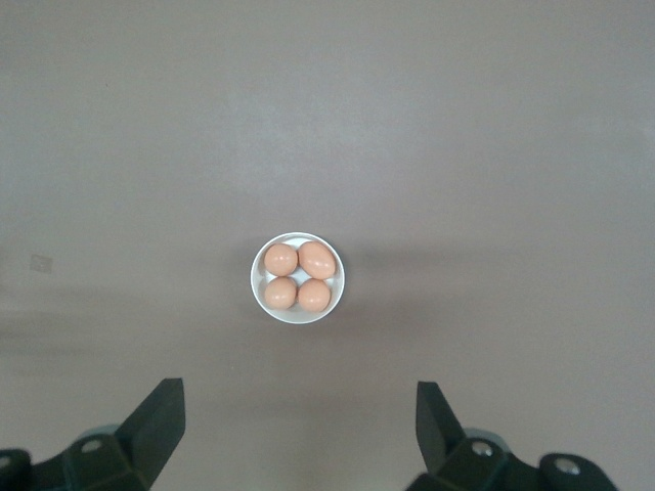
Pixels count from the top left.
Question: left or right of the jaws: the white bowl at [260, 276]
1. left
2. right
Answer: 1

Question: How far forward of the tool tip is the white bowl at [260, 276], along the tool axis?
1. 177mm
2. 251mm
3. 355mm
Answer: 3

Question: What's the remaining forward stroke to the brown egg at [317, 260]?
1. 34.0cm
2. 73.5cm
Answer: 1

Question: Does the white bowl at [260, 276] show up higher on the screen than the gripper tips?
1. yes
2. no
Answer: 1

